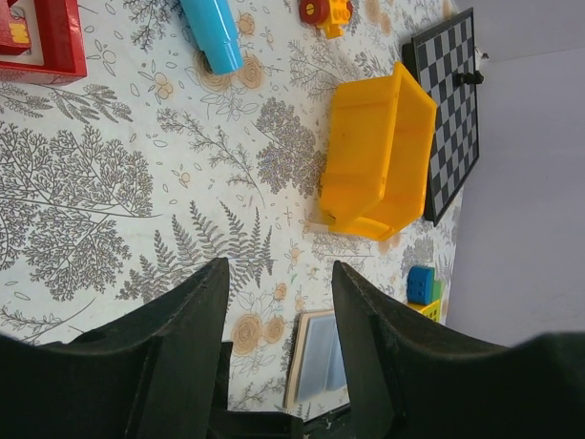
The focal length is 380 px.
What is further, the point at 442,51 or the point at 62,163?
the point at 442,51

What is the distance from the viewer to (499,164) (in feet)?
2.812

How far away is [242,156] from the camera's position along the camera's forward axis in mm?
328

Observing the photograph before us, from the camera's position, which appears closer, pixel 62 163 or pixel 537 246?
pixel 62 163

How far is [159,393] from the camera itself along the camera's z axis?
0.067 metres

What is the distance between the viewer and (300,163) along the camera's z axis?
39.2cm

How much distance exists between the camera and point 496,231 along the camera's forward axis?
84.2 cm

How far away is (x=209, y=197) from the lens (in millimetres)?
304

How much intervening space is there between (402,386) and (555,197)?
89.7 centimetres

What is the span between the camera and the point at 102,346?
61 millimetres

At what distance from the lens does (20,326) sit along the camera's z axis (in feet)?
0.679

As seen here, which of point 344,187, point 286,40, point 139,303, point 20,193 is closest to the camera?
point 20,193

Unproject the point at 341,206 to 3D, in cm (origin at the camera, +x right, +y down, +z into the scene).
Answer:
(5.1, -1.4, 39.8)

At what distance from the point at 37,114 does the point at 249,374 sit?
278 millimetres

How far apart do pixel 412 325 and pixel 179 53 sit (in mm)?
263

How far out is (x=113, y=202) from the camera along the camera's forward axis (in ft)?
0.797

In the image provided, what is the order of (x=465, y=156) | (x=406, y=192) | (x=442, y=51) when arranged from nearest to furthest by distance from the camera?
(x=406, y=192) → (x=442, y=51) → (x=465, y=156)

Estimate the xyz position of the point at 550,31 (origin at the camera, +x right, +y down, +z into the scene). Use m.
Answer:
(0.523, -0.381, 0.764)

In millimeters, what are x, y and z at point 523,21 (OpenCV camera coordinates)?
(462, -396, 752)

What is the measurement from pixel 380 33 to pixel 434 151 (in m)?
0.225

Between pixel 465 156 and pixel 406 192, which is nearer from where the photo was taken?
pixel 406 192

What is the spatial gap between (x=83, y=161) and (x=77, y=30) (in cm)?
7.5

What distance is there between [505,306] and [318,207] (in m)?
0.620
